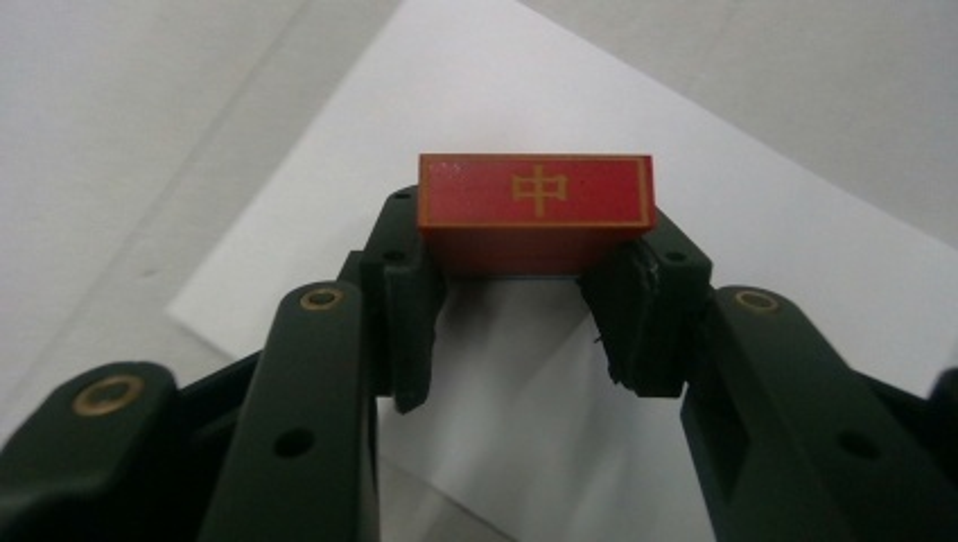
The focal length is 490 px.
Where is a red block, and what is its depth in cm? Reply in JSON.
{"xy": [523, 213], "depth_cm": 7.4}
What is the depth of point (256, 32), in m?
0.120
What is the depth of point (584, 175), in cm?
7.5
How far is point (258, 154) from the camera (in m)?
0.115
